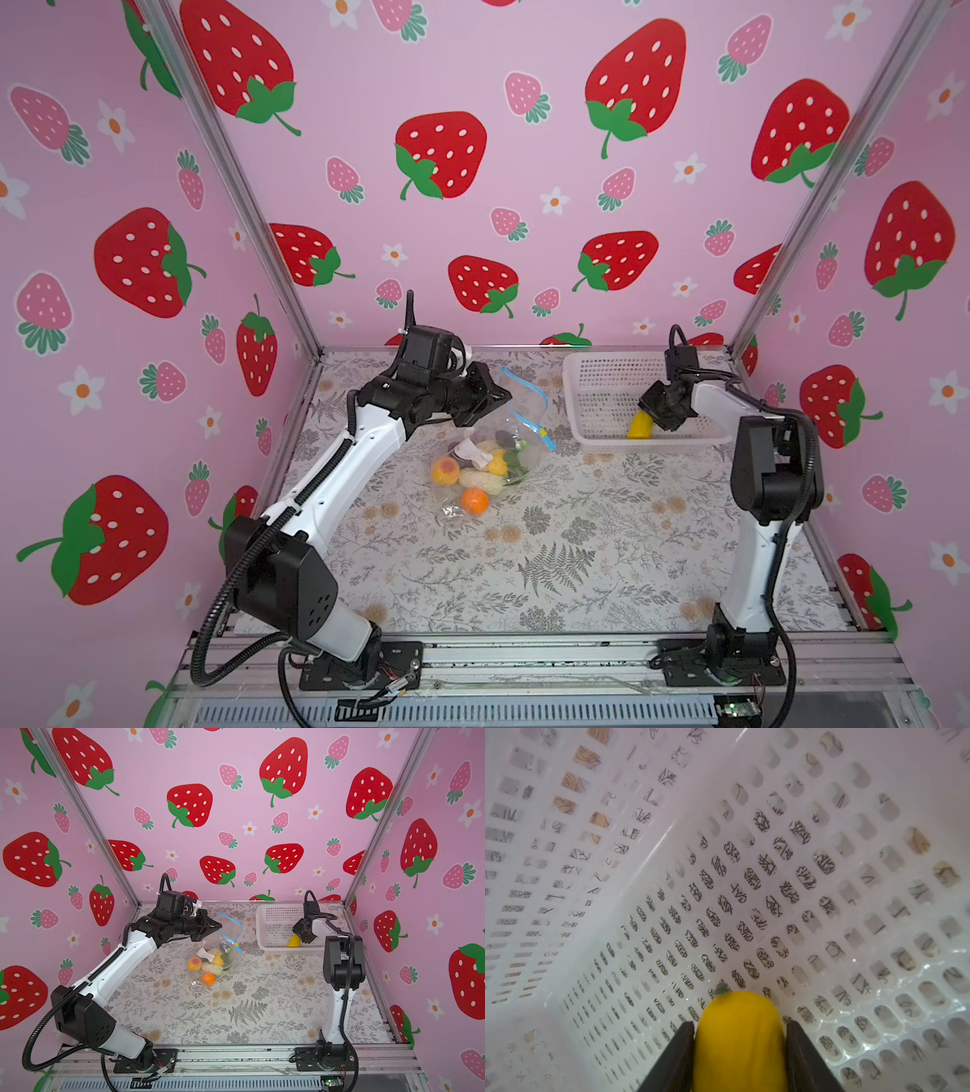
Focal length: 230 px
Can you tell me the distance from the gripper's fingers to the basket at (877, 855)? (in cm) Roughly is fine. About 9cm.
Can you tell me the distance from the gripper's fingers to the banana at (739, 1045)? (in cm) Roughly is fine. About 1cm.
